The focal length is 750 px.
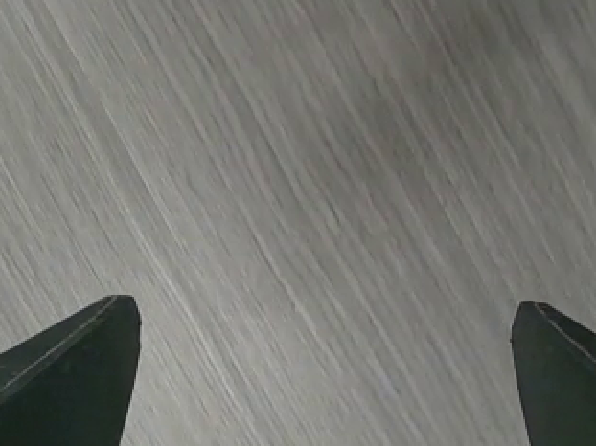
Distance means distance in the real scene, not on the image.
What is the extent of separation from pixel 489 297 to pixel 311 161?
7.7 centimetres

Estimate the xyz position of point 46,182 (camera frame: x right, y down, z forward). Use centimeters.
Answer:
(-8.9, -1.4, 27.1)

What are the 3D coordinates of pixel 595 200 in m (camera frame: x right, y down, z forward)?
(0.100, -0.008, 0.248)

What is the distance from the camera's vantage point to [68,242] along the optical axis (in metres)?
0.273

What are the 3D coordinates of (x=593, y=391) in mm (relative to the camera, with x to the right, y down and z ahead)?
(41, 23, 102)

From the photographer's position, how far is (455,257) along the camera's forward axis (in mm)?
256

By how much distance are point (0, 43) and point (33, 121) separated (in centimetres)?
2.9

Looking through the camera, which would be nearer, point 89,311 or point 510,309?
point 89,311

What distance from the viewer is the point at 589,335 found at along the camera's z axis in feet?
0.372

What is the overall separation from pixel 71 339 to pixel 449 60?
174mm

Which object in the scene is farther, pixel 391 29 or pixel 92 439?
pixel 391 29

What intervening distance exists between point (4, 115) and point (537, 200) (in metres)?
0.188

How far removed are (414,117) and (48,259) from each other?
0.458 ft

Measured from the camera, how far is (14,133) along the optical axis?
270mm

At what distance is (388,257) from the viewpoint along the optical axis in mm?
259

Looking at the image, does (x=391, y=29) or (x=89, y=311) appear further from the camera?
(x=391, y=29)

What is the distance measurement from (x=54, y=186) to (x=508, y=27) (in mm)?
167

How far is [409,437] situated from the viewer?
0.872 ft

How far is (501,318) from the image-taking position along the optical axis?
10.11 inches

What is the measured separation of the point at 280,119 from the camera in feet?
0.847

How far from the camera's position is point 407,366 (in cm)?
26.3
